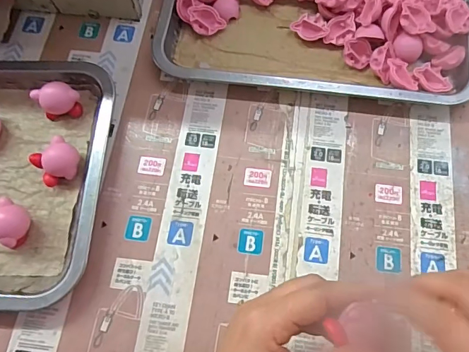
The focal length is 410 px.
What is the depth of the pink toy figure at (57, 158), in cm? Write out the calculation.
Opposite edges: (42, 179), (79, 152)
Real span ≈ 3.9 cm
Apparent span = √((79 - 42)² + (179 - 152)²) = 46 px
Depth = focal length × real span / apparent span = 410 × 3.9 / 46 = 34.8 cm
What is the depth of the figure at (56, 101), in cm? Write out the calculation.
Opposite edges: (29, 96), (80, 96)
Real span ≈ 4.6 cm
Apparent span = 80 - 29 = 51 px
Depth = focal length × real span / apparent span = 410 × 4.6 / 51 = 37.0 cm
